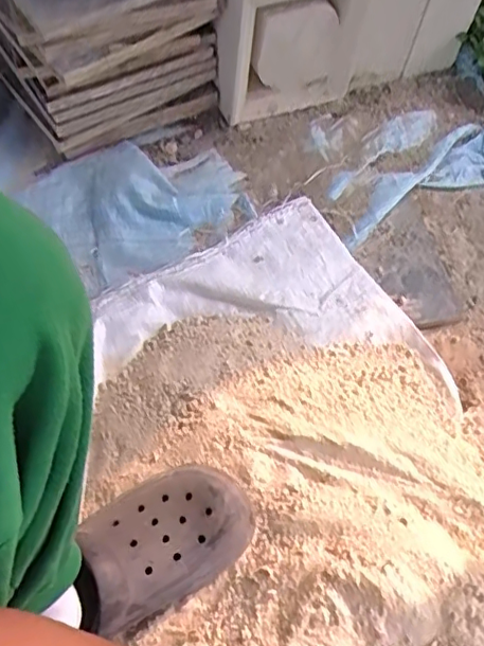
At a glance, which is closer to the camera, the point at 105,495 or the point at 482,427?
the point at 105,495

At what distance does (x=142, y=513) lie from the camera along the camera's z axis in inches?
21.85

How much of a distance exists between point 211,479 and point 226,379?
0.172 metres

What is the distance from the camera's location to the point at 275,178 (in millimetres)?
923

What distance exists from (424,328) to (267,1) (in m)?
0.487

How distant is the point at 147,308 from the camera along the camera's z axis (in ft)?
2.544

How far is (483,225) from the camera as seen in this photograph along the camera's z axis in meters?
0.930

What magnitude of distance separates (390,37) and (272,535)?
0.767 m

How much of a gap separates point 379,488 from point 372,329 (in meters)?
0.239

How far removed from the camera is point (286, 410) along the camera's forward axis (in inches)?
26.50

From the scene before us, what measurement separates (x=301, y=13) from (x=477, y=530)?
0.724 metres

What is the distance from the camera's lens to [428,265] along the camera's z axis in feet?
2.855

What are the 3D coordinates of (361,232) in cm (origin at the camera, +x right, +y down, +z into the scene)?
(16.6, -12.4, 87.6)

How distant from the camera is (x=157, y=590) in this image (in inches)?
20.57

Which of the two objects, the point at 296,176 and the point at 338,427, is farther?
the point at 296,176

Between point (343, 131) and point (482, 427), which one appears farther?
point (343, 131)

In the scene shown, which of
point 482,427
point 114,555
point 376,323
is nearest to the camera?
point 114,555

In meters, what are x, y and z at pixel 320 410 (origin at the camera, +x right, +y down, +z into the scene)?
(0.086, 0.097, 0.677)

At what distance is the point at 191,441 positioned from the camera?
65.6 cm

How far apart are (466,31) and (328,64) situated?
0.781ft

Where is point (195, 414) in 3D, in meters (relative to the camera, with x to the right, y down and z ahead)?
(-0.052, 0.102, 0.678)

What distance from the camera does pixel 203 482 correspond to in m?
0.559

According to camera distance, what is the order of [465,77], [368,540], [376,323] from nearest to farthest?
1. [368,540]
2. [376,323]
3. [465,77]
